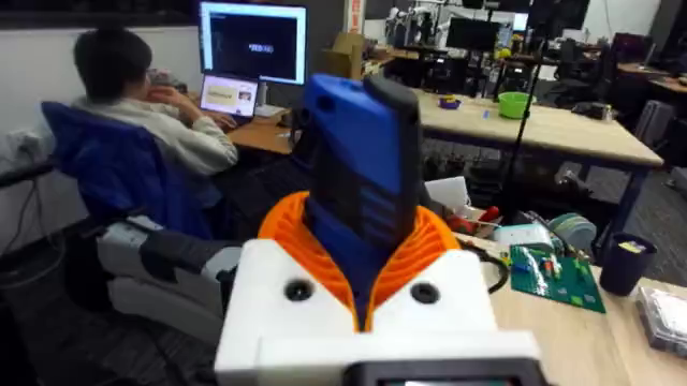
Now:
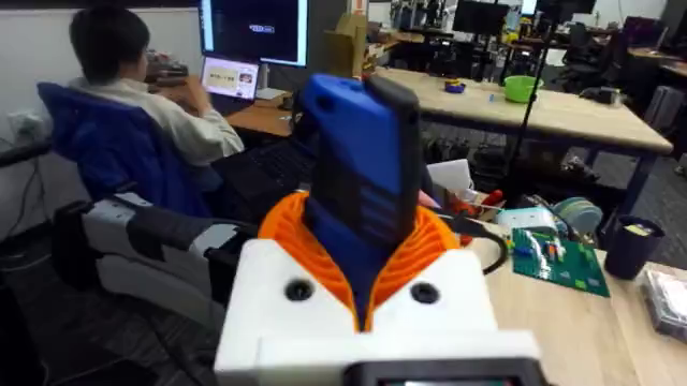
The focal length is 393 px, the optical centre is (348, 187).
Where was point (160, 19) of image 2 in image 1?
[160, 39]
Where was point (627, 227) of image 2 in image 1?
[621, 245]
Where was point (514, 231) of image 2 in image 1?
[511, 247]
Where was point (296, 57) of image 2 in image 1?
[295, 75]
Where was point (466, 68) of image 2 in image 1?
[460, 83]
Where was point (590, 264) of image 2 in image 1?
[586, 280]
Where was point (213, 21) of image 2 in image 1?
[212, 41]
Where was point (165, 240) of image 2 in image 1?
[178, 263]
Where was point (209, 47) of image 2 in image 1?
[209, 66]
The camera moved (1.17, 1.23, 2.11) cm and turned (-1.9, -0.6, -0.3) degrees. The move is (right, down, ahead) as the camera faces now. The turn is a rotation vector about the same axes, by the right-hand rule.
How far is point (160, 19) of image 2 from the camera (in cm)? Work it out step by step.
In image 1: (160, 39)
Lens distortion: small
Without the rotation = (160, 39) rotated by (1.9, 0.6, 0.3) degrees = (163, 24)
Parallax in y = 24 − 19 = 5 px, too small to triangulate
Depth by eye ≈ 249.8 cm
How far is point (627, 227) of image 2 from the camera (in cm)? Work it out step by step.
In image 1: (621, 245)
Lens distortion: small
Without the rotation = (621, 245) rotated by (1.9, 0.6, 0.3) degrees = (626, 234)
Parallax in y = 234 − 227 = 7 px, too small to triangulate
Depth by eye ≈ 73.7 cm
